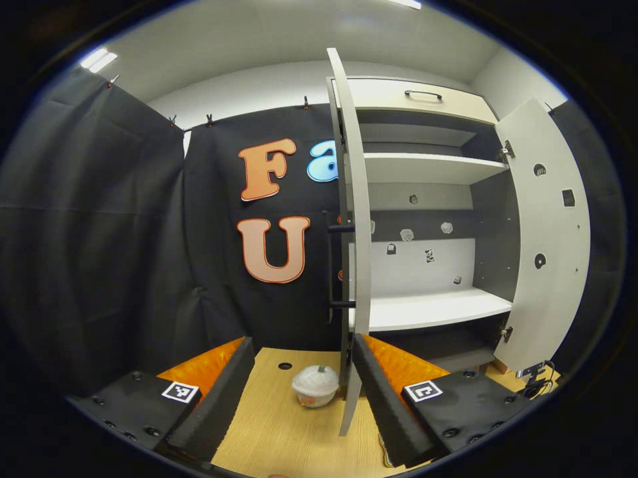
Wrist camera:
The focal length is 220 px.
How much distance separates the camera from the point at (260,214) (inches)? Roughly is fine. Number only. 40
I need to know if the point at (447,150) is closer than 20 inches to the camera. no
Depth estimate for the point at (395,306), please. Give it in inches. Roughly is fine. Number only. 21
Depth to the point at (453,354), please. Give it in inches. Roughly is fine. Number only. 19
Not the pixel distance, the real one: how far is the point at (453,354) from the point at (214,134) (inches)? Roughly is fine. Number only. 66
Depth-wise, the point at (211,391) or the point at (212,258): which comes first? point at (211,391)
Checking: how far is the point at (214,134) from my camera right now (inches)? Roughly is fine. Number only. 41
